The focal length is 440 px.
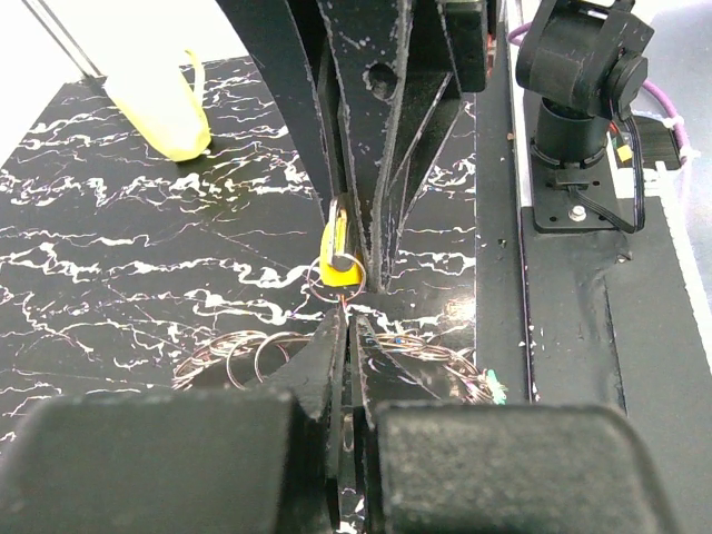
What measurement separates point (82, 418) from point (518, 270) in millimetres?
394

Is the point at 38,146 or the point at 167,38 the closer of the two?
the point at 38,146

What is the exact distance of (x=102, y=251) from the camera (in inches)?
20.04

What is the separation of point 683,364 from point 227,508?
0.374m

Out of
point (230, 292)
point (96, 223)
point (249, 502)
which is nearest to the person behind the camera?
point (249, 502)

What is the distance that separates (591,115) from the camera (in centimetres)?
36.6

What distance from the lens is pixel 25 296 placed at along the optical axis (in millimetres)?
499

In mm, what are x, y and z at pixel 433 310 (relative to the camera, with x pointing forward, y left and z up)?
(378, -66, -35)

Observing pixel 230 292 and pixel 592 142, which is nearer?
pixel 592 142

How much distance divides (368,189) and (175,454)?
10.6 centimetres

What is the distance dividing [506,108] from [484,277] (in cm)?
22.6

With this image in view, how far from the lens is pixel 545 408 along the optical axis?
0.112 feet

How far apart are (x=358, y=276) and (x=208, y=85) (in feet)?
2.024

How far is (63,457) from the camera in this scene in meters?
0.032

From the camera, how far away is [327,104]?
11.9cm

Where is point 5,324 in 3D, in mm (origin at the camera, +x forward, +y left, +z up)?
(484, 398, -60)

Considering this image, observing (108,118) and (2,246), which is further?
(108,118)

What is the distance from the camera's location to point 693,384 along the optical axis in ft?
0.988

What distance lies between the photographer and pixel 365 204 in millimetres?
133

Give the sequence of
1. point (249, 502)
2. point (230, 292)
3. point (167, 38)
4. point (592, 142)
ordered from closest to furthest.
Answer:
1. point (249, 502)
2. point (592, 142)
3. point (230, 292)
4. point (167, 38)

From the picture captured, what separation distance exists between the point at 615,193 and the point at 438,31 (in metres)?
0.343

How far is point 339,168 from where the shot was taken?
132mm

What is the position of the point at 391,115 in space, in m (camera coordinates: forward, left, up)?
(0.112, -0.009, 0.040)
